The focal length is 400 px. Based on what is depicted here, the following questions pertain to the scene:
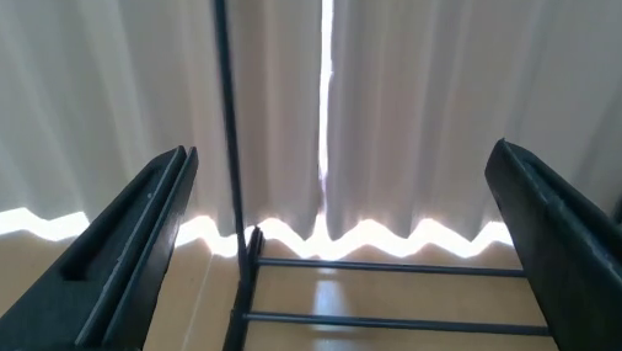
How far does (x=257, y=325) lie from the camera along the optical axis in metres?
0.88

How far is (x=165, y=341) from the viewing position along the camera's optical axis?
0.85 m

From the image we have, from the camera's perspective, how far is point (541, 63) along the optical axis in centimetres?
81.4

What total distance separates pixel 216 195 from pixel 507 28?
2.449 ft

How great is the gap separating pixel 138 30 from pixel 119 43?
5.4 centimetres

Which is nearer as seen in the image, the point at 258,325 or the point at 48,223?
the point at 258,325

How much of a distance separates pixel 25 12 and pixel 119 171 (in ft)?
1.32

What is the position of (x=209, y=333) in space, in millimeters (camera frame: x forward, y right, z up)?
(864, -219, -337)

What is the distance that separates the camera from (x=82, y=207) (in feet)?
3.52

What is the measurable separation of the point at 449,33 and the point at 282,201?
1.806 feet

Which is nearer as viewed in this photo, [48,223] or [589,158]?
[589,158]

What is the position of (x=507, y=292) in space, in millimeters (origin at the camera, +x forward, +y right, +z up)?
(952, 461, -275)

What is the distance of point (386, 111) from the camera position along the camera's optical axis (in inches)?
34.74

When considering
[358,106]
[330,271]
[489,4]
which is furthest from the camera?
[330,271]

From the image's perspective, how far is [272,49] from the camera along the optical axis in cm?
83.8

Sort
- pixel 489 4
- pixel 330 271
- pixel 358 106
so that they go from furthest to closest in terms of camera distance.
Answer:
pixel 330 271
pixel 358 106
pixel 489 4

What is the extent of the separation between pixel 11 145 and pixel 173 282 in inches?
20.45

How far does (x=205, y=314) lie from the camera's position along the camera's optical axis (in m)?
0.90

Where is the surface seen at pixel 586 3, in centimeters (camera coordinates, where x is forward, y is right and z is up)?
(75.0, 51.5, 32.2)

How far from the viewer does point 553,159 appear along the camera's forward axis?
36.76 inches

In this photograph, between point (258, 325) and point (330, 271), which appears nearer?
point (258, 325)

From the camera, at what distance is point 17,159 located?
1.00 meters

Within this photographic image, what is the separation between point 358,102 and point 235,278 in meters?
0.51
